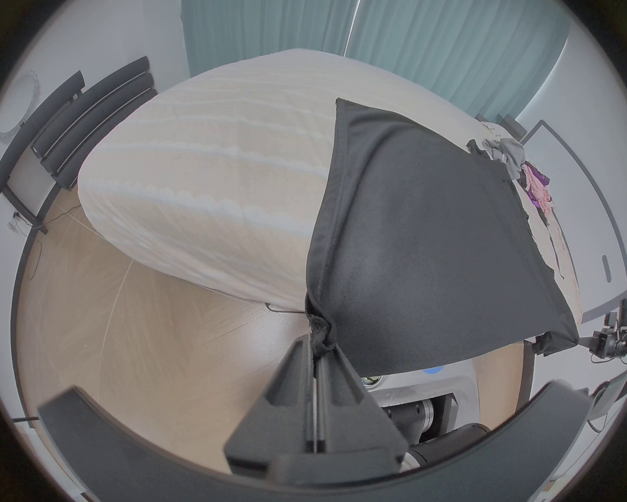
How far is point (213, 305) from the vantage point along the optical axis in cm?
49.4

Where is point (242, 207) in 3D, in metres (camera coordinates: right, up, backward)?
(-0.071, 0.043, -0.163)

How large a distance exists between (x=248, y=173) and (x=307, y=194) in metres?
0.071

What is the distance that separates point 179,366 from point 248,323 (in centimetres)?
28.0

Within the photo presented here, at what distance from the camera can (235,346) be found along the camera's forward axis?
459 millimetres

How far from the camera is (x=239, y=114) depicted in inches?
8.88

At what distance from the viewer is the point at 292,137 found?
215mm

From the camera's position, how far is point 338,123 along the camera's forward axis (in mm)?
246

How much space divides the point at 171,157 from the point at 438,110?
0.905 m

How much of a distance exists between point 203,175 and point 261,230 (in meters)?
0.098

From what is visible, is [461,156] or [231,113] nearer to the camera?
[231,113]

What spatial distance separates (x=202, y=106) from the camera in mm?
229

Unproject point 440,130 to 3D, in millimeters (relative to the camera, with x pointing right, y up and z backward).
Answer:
(359, 341, -357)

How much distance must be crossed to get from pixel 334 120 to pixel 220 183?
225 millimetres

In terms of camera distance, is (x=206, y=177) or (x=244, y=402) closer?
(x=206, y=177)

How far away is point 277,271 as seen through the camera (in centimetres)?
20.7

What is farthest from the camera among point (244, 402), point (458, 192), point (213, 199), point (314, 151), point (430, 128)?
point (244, 402)

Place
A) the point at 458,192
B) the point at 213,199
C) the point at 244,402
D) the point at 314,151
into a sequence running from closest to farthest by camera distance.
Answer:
the point at 213,199, the point at 314,151, the point at 458,192, the point at 244,402

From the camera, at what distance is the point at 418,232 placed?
180 millimetres

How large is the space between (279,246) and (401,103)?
585 millimetres

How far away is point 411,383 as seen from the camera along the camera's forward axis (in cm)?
25.1

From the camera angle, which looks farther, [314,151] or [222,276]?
[222,276]

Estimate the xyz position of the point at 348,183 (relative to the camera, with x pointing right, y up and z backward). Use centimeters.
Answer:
(4.0, 7.7, -19.0)
